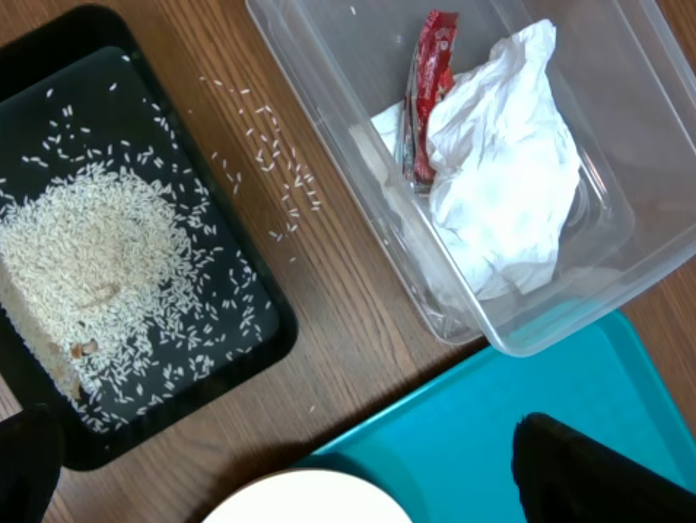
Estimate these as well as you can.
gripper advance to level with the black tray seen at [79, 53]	0.30 m.
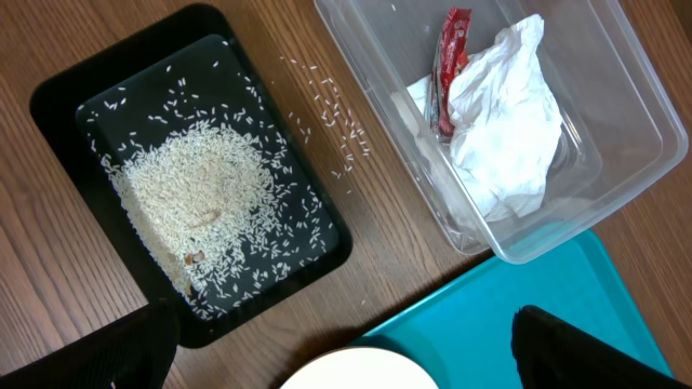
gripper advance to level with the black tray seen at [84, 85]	0.27 m.
